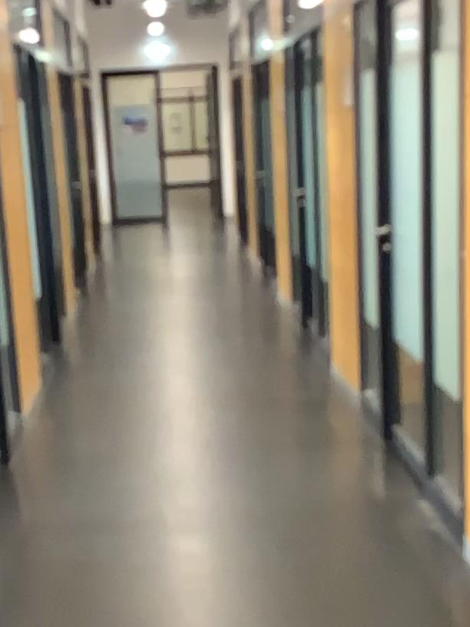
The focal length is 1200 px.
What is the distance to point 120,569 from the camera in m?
4.23

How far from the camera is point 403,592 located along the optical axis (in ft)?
12.9

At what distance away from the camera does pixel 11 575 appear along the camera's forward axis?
13.9 feet

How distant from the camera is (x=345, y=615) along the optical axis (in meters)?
3.75

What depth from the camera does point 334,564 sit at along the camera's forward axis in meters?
4.19
